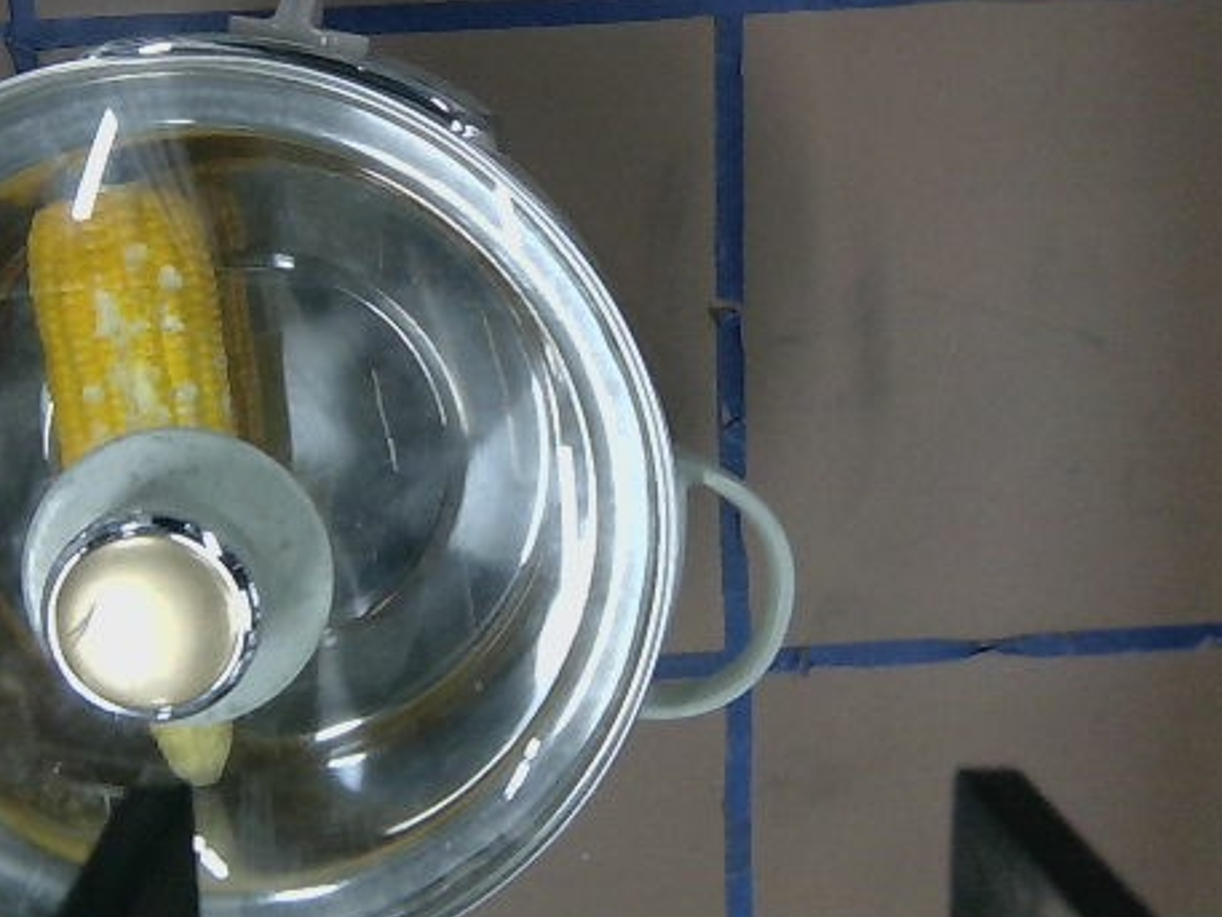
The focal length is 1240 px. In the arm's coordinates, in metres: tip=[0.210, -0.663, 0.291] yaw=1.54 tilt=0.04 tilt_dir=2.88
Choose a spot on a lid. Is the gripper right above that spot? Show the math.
Lid: at (415, 487)
Going straight down, the gripper lands at: (507, 482)
Error right in the picture ≈ -0.029 m
Error up in the picture ≈ -0.002 m
Picture right, in the arm's axes = (cos(yaw), sin(yaw)) = (cos(1.54), sin(1.54)) = (0.031, 1.000)
Picture up, in the arm's axes = (-sin(yaw), cos(yaw)) = (-1.000, 0.031)
Move = error right × picture right + error up × picture up = -0.029 × (0.031, 1.000) + (-0.002) × (-1.000, 0.031) = (0.001, -0.029) m
Target = tip + move = (0.210, -0.663) + (0.001, -0.029) = (0.211, -0.692) m
Length of the move = √(0.001² + (-0.029)²) = 0.029 m
Lined up (within 0.02 m)? 0.029 ≥ 0.02, so no
